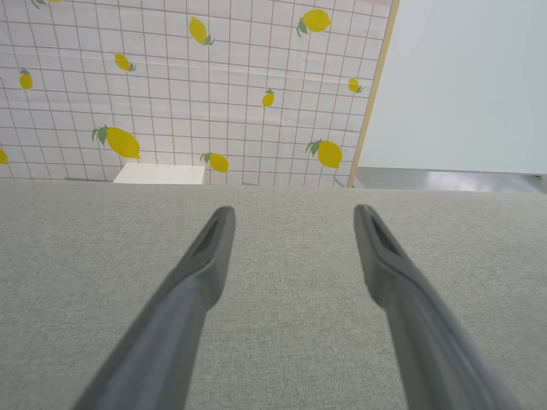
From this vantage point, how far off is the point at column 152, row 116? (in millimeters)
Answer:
About 783 millimeters.
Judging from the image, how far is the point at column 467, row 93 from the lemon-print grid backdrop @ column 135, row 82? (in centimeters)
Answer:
About 106.6 centimeters.
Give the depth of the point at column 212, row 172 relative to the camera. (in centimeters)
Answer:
About 89.7 centimeters.
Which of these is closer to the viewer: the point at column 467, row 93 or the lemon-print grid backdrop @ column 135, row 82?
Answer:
The lemon-print grid backdrop @ column 135, row 82.
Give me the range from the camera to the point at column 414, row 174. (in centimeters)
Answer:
About 119.8 centimeters.
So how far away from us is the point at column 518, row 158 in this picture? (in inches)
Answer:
About 47.3 inches.
